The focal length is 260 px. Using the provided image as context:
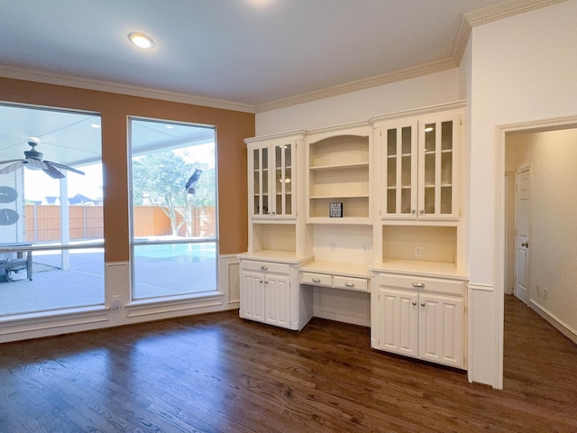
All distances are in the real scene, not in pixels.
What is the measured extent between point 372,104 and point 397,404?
3014mm

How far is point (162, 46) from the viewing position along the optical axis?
2.48 m

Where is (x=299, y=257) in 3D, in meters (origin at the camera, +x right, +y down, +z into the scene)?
(0.14, 0.50, 3.21)

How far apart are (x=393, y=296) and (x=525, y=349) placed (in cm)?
151

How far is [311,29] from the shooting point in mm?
2268

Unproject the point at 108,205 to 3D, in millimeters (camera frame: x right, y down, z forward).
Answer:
(-2257, -141, 3291)

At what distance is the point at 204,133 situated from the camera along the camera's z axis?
3803 mm

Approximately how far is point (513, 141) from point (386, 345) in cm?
393

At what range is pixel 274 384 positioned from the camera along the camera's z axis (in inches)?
86.4

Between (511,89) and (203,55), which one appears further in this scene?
(203,55)

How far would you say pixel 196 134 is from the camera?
3.78 metres

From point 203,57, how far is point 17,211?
2814mm

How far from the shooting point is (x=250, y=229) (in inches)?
143

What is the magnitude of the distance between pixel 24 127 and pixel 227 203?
248cm

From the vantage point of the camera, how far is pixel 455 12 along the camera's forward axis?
81.6 inches

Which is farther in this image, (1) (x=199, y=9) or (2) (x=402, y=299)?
(2) (x=402, y=299)

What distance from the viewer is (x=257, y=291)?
333 cm

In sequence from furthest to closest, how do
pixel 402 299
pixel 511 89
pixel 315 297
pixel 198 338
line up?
1. pixel 315 297
2. pixel 198 338
3. pixel 402 299
4. pixel 511 89

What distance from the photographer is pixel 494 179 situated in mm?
2074

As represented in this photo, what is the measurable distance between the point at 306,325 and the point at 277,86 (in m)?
3.03

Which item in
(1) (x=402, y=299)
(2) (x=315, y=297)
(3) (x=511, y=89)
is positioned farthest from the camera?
(2) (x=315, y=297)

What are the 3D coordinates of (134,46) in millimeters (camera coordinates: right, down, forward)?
(-1453, -1606, 2479)

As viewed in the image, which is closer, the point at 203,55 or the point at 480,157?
the point at 480,157
